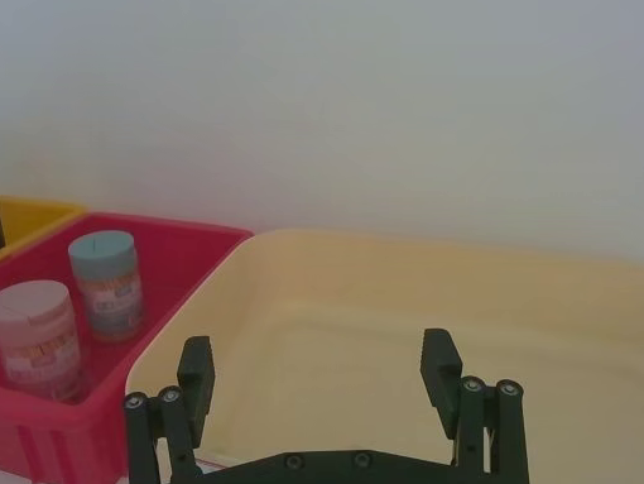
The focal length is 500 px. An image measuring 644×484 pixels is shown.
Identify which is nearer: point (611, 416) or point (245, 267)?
point (611, 416)

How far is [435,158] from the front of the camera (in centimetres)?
39.9

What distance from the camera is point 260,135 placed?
0.43m

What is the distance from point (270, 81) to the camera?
0.41 m

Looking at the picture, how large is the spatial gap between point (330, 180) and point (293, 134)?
0.05 m

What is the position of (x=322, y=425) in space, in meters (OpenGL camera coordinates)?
(0.000, -0.120, -0.322)

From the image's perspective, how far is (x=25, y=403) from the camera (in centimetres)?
23.6

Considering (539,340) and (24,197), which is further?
(24,197)

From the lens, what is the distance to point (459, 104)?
37.9 cm

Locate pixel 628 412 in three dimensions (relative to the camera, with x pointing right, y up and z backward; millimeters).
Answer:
(199, -111, -327)

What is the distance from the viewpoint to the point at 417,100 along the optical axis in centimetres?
38.6

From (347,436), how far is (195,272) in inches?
8.55

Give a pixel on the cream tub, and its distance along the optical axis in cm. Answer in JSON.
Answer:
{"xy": [317, 354], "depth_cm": 38.5}

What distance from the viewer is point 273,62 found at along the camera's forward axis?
15.92 inches

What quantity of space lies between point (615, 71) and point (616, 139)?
46 mm

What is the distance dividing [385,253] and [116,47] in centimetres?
30.0

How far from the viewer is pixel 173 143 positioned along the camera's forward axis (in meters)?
0.46

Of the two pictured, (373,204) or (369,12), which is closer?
(369,12)
